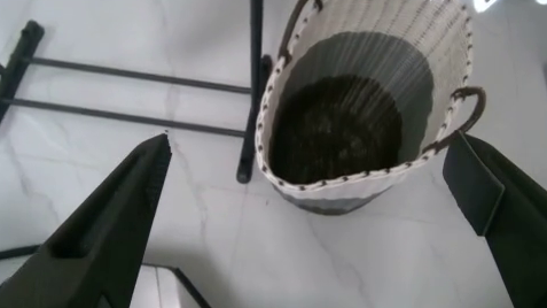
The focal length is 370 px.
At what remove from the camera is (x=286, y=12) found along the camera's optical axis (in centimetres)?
125.2

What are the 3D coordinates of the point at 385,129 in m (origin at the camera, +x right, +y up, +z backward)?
(0.310, 0.068, -1.018)

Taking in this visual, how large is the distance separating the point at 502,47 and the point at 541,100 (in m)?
0.220

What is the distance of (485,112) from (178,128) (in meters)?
0.948

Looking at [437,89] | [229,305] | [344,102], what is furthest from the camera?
[344,102]

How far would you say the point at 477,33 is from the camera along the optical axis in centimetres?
126.0

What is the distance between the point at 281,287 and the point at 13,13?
119.1 cm

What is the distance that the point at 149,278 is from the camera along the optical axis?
2.269 ft

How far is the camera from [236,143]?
106.5cm

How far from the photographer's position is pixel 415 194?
1037 mm

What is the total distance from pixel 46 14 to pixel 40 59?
0.183m

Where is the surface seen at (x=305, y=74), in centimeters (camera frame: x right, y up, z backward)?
(7.7, 19.0, -88.5)

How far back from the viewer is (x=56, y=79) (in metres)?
1.109

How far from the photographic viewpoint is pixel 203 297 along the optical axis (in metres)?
0.916

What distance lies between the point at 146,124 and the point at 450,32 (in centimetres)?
81.4

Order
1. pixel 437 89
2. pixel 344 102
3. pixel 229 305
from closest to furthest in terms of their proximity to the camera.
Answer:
pixel 437 89 → pixel 229 305 → pixel 344 102

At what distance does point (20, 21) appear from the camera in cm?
118.2

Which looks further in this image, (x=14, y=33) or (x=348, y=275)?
(x=14, y=33)

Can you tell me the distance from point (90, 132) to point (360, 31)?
778 millimetres

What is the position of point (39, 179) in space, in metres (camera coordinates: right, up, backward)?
(-0.622, -0.069, -0.991)

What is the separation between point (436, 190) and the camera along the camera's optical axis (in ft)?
3.430

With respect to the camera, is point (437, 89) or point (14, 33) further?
point (14, 33)

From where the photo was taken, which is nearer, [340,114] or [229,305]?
[229,305]
